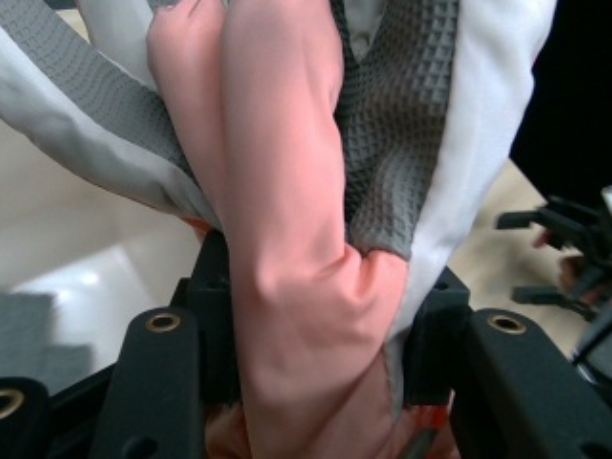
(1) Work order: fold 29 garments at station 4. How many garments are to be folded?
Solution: The work order says 29 garments are to be folded.
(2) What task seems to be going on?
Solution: A gripper seems to be picking up or handling a piece of cloth or clothing.
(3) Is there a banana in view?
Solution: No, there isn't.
(4) The pink fabric @ (295,287) is how far from point (282,96)?
Solution: approx. 3.1cm
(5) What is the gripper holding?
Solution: It is holding bunched fabric that is pink, grey and white.
(6) How far is the pink fabric @ (295,287) from me, looking through this camera?
Solution: approx. 6.8cm
